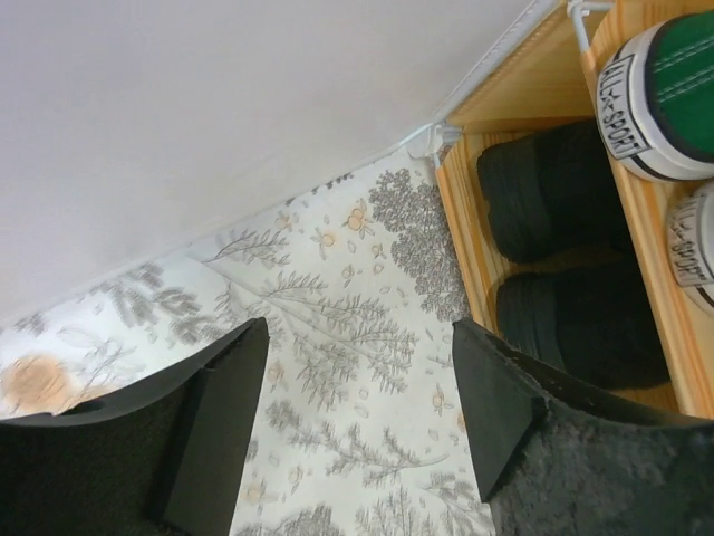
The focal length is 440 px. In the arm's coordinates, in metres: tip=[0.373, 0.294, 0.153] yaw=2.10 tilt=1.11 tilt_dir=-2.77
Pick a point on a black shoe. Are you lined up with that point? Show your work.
Black shoe: at (547, 181)
Spot straight below the gripper: (294, 345)
Offset right in the image ~ 0.147 m
Offset up in the image ~ 0.103 m
Image right, in the arm's axes = (cos(yaw), sin(yaw)) = (cos(2.10), sin(2.10)) = (-0.505, 0.863)
Image up, in the arm's axes = (-sin(yaw), cos(yaw)) = (-0.863, -0.505)
Move = offset right * image right + offset up * image up = 0.147 * (-0.505, 0.863) + 0.103 * (-0.863, -0.505) = (-0.163, 0.075) m
Target = tip + move = (0.373, 0.294) + (-0.163, 0.075) = (0.210, 0.369) m
Length of the move = sqrt((-0.163)**2 + 0.075**2) = 0.179 m
Lined up (within 0.02 m)? 0.179 >= 0.02, so no
